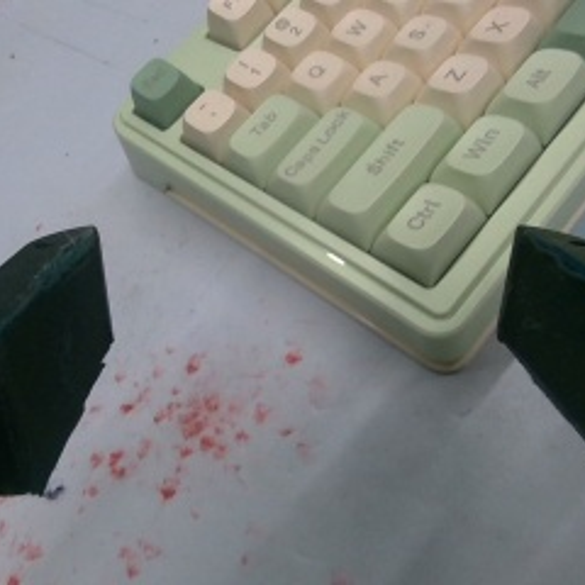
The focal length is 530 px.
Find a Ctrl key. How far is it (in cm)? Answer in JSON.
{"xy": [422, 240], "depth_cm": 12.0}
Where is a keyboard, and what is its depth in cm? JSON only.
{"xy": [374, 130], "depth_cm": 14.3}
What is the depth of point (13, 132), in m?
0.263
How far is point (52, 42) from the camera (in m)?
0.292
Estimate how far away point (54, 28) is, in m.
0.299
